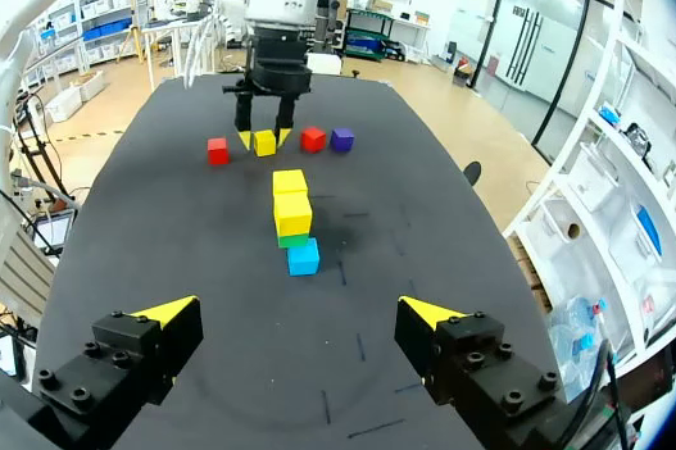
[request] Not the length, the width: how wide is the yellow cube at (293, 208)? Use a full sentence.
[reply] The true width of the yellow cube at (293, 208) is 3.3 centimetres.
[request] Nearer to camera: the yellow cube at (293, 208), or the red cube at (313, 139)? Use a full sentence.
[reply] Of the yellow cube at (293, 208) and the red cube at (313, 139), the one in front from the camera's view is the yellow cube.
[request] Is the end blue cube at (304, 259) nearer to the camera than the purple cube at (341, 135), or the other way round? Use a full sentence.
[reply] From the camera's viewpoint, the closer of the purple cube at (341, 135) and the end blue cube at (304, 259) is the end blue cube.
